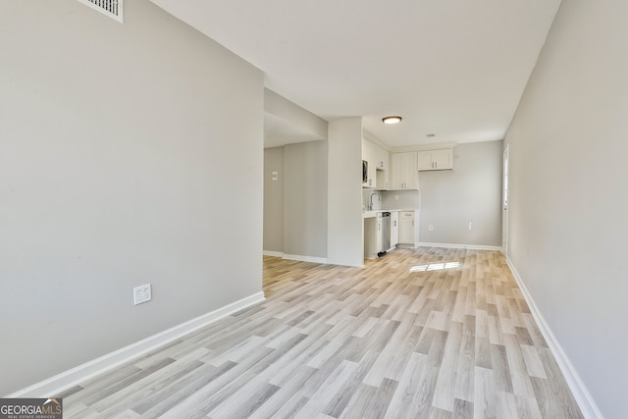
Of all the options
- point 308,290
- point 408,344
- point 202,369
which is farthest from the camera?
point 308,290

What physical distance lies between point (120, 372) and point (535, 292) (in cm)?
340

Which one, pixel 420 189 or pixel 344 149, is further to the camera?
pixel 420 189

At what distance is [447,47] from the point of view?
2.58 metres

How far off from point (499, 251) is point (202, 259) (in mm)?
6245

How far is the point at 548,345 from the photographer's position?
2.07m

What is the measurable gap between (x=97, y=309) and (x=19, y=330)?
1.13ft

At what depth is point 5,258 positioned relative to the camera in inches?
55.6

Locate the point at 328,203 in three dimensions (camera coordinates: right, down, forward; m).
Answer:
(0.24, -0.10, 4.95)

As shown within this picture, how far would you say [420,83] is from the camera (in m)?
3.38

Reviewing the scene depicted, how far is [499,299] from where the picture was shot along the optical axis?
10.3 ft

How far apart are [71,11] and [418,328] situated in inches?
125

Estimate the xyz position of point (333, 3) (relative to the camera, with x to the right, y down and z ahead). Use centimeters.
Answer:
(14, -146, 204)

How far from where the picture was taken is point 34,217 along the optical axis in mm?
1509

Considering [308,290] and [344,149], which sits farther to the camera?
[344,149]

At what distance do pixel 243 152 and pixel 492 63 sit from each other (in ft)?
8.60

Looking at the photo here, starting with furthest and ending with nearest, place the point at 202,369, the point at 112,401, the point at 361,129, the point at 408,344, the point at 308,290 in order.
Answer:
the point at 361,129 → the point at 308,290 → the point at 408,344 → the point at 202,369 → the point at 112,401

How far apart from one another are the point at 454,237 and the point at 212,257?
6.09 metres

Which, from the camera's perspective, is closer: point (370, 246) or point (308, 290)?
point (308, 290)

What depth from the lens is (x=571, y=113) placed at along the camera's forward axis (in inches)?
68.3

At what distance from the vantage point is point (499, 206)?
6371 mm

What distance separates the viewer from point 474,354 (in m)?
1.97

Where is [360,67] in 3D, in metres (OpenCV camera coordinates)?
(0.48, -1.47, 2.97)
